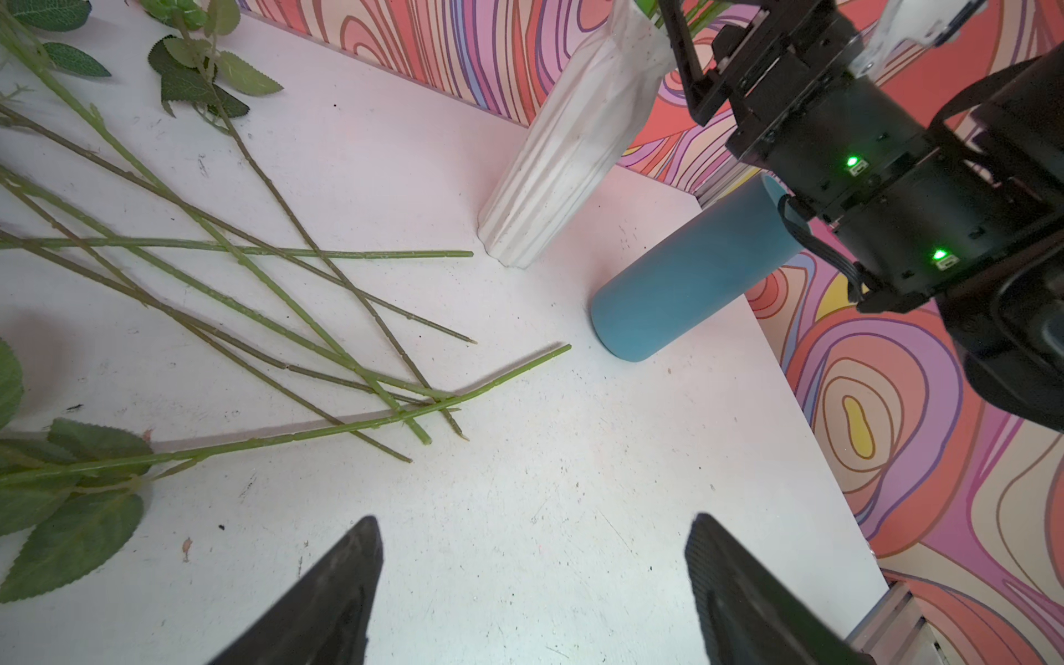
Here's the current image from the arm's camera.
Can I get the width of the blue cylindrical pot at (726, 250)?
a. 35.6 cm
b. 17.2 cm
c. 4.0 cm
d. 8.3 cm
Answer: d.
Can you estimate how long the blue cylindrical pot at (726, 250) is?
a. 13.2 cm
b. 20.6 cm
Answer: b.
